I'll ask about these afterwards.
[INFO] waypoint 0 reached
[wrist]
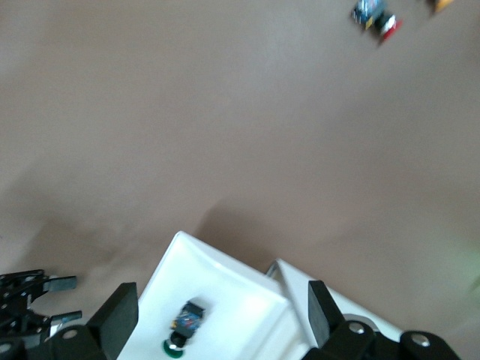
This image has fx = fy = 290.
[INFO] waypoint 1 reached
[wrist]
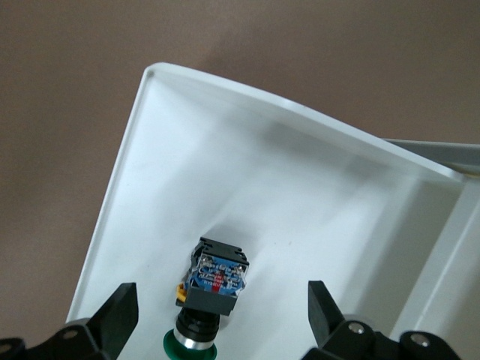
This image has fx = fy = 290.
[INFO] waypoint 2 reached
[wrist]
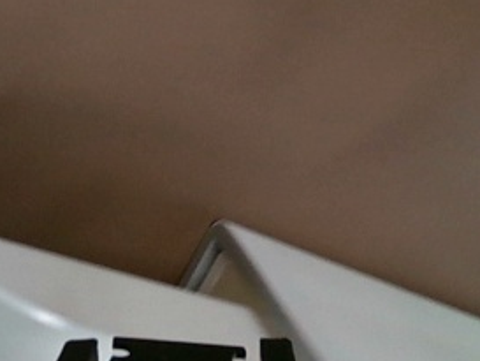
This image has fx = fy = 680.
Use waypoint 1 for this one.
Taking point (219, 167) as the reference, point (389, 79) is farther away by 9.6 cm.
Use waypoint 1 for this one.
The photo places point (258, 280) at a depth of 23.0 cm.
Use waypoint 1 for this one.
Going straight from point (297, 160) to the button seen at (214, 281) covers 10.3 cm.
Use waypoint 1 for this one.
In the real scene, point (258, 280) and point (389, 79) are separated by 24.0 cm, point to point.
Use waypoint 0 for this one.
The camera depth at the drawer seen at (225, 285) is 47.2 cm.
